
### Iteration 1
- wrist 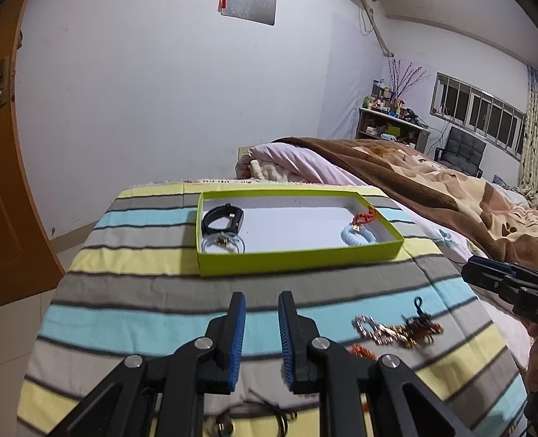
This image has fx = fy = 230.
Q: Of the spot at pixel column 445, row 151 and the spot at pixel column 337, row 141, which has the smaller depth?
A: the spot at pixel column 337, row 141

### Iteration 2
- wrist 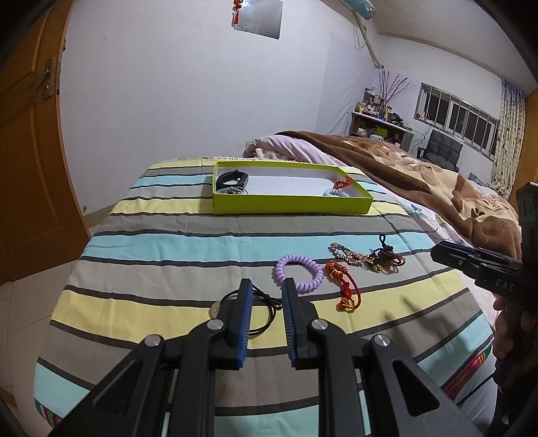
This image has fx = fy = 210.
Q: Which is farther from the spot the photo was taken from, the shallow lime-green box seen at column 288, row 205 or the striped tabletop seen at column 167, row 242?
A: the shallow lime-green box
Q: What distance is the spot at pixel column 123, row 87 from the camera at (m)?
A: 0.709 metres
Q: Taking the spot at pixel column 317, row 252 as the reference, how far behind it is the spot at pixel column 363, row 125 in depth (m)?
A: 1.882 metres
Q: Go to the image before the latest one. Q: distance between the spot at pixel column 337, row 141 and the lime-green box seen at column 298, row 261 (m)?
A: 0.799 metres
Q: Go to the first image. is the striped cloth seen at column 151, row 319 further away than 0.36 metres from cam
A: nope
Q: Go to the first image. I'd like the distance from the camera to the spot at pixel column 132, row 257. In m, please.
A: 0.251 metres
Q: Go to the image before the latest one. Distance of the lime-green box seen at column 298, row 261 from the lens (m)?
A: 0.256 metres
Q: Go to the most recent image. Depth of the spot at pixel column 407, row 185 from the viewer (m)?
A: 0.663 metres
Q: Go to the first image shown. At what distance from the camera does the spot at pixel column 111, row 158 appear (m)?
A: 0.943 metres
